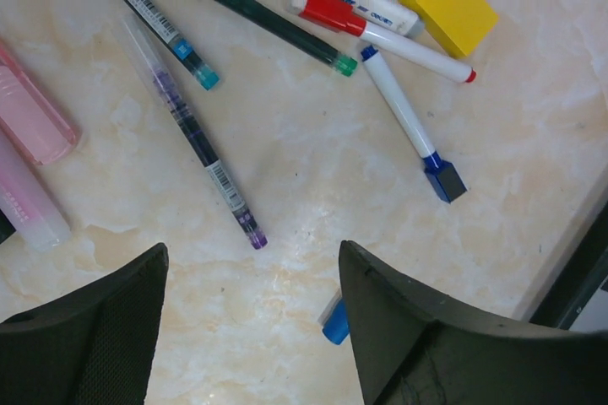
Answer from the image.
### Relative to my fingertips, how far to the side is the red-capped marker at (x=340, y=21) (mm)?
Right 42 mm

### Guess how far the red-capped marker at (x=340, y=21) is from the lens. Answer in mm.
183 mm

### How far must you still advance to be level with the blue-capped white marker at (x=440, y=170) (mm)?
70 mm

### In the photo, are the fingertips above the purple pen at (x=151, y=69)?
No

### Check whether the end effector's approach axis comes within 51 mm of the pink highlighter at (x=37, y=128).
No

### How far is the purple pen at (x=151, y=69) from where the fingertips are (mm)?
108 mm

